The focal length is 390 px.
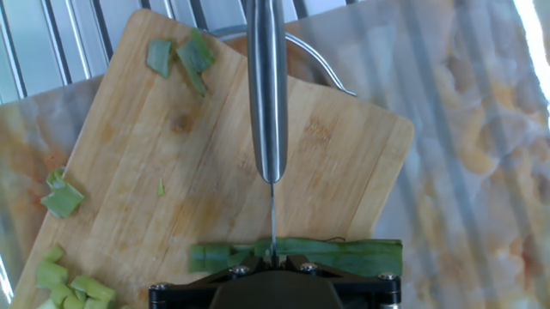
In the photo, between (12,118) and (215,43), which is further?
(12,118)

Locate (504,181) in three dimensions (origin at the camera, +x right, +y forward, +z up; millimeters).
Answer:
(176, 302, -17)

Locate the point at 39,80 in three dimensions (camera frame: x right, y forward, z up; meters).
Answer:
(-0.198, 0.323, 0.066)

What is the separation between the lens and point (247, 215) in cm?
29.6

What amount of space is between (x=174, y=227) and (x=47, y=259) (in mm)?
101

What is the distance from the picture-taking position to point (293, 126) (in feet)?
0.964

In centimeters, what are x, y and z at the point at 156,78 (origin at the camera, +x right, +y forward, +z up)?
(-9.3, 29.8, 6.2)

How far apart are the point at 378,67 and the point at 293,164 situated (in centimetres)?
10.2

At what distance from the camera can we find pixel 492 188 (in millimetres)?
303

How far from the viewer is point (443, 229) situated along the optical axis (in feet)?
1.000

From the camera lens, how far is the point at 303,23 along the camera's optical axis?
309 mm

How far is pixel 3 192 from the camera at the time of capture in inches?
12.69

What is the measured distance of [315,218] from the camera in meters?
0.294

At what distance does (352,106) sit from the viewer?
29.2 cm

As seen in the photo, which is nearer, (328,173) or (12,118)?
(328,173)

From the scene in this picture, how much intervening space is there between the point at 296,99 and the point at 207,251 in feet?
0.437

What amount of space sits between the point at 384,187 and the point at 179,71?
0.179 meters

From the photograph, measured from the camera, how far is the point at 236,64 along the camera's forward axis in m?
0.296

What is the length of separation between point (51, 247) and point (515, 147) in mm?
368

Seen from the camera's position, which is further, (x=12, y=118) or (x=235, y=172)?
(x=12, y=118)

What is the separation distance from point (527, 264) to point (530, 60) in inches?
6.25
